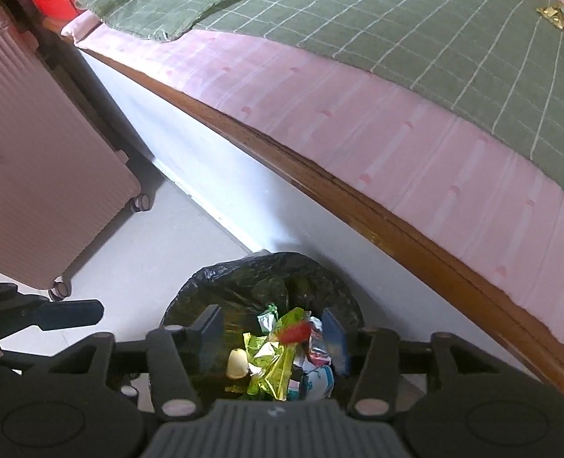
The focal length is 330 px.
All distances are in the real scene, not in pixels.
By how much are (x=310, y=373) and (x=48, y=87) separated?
0.746 m

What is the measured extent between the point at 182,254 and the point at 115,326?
29.5 cm

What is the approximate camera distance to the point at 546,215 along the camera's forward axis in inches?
5.72

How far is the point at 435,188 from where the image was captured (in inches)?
6.44

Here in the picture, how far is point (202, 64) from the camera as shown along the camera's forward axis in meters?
0.229

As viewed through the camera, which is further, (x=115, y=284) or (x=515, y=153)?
(x=115, y=284)

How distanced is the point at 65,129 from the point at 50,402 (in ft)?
2.524

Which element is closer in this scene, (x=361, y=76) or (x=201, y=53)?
(x=361, y=76)

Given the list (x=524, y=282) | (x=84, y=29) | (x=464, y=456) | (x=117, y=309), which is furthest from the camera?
(x=117, y=309)

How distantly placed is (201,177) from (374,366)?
60.5 centimetres

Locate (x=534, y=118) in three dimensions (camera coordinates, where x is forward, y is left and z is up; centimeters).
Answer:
(17.2, -17.7, 7.8)

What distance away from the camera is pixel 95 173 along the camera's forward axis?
0.762 metres

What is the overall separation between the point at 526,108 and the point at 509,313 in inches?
5.71

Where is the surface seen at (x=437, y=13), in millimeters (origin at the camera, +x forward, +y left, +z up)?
(225, -139, 192)

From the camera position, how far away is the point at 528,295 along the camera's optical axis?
0.436 ft

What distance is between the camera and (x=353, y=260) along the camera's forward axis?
36.4 cm

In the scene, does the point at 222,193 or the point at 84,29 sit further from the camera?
the point at 222,193

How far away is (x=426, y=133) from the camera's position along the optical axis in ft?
0.582

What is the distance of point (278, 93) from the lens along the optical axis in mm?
204

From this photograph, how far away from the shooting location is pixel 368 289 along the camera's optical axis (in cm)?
40.6

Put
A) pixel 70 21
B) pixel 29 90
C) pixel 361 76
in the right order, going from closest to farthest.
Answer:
pixel 361 76
pixel 70 21
pixel 29 90

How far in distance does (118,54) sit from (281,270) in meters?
0.323

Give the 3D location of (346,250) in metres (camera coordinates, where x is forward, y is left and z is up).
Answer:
(0.355, -0.070, -0.023)
